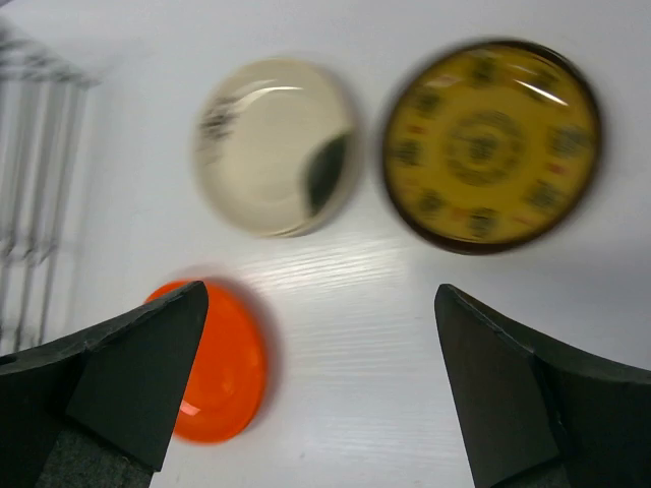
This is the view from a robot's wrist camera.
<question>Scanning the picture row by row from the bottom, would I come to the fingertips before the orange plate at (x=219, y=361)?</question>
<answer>no</answer>
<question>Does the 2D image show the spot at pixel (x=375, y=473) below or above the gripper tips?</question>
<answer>below</answer>
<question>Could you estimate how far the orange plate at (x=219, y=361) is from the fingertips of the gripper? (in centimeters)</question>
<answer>26.3 cm</answer>
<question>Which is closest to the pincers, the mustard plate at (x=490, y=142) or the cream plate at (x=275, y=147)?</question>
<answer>the mustard plate</answer>
